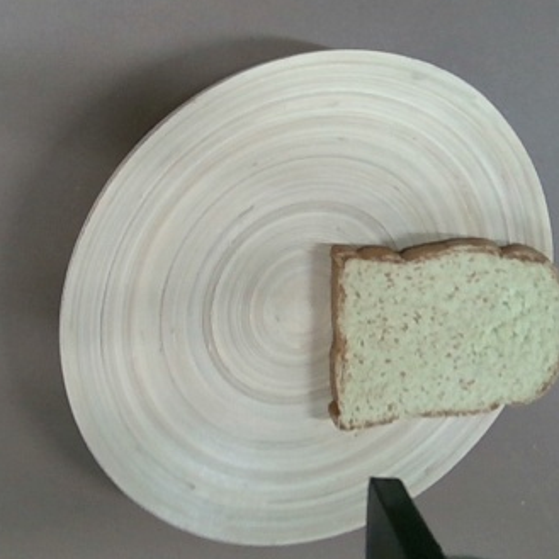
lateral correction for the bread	right
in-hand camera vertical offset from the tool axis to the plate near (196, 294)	up by 2.7 cm
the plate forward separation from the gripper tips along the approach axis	22.0 cm
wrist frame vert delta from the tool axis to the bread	up by 0.4 cm
